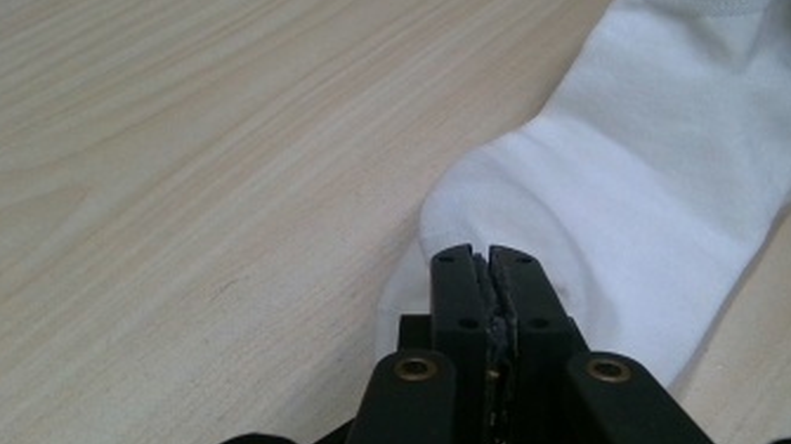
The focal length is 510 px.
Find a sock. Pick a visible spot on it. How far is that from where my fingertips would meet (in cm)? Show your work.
Where the fingertips would meet: at (480, 298), depth ≈ 11.4 cm
Sock: at (695, 126), depth ≈ 16.0 cm
Ahead = object depth - fingertip depth = 16.0 - 11.4 = 4.6 cm
Right of the fingertips ≈ 7.1 cm
Down from the fingertips ≈ -5.1 cm
Straight-line distance = √(ahead² + right² + down²) = √(4.6² + 7.1² + (-5.1)²) = 9.9 cm
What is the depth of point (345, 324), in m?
0.142
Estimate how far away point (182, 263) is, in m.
0.148
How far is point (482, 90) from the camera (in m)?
0.190
